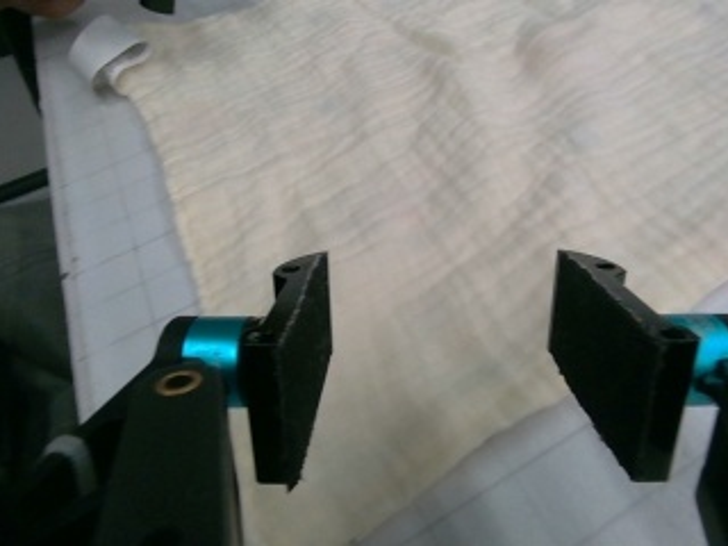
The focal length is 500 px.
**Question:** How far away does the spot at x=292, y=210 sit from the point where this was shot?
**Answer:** 18.9 cm

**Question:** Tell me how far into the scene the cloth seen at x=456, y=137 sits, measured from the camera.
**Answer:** 19.9 cm

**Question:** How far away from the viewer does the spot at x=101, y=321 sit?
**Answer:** 17.1 cm

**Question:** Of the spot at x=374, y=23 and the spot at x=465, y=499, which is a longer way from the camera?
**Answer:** The spot at x=374, y=23

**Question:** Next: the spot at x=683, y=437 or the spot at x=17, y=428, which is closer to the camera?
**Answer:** The spot at x=683, y=437

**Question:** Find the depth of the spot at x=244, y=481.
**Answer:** 12.3 cm

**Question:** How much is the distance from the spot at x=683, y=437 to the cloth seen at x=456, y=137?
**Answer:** 13.4 cm

